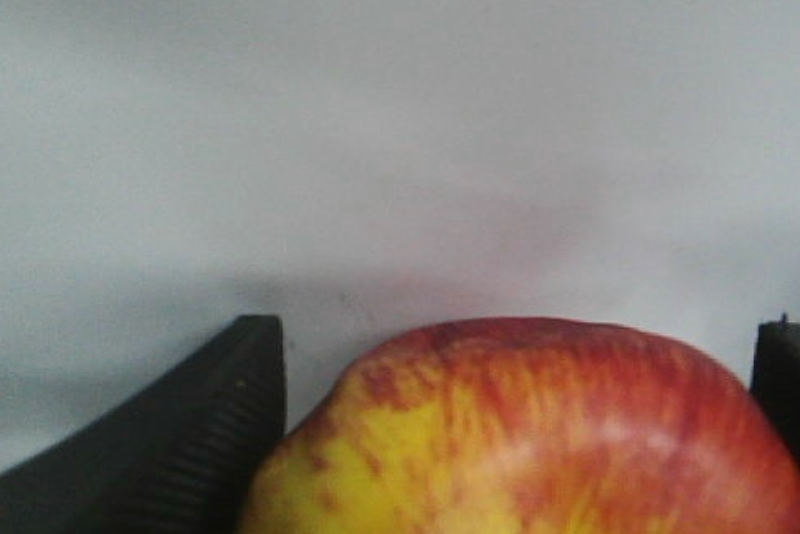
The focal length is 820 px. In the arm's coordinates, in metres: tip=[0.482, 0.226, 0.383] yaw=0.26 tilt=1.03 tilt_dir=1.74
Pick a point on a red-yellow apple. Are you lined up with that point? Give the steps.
Red-yellow apple: at (536, 472)
Spot straight below the gripper: (523, 382)
Offset right in the picture ≈ -0.003 m
Offset up in the picture ≈ -0.021 m
Picture right, in the arm's axes = (cos(yaw), sin(yaw)) = (cos(0.26), sin(0.26)) = (0.966, 0.257)
Picture up, in the arm's axes = (-sin(yaw), cos(yaw)) = (-0.257, 0.966)
Move = offset right × picture right + offset up × picture up = -0.003 × (0.966, 0.257) + (-0.021) × (-0.257, 0.966) = (0.002, -0.021) m
Goal = tip + move = (0.482, 0.226) + (0.002, -0.021) = (0.484, 0.205) m
Length of the move = √(0.002² + (-0.021)²) = 0.021 m
Lined up (within 0.02 m)? 0.021 ≥ 0.02, so no
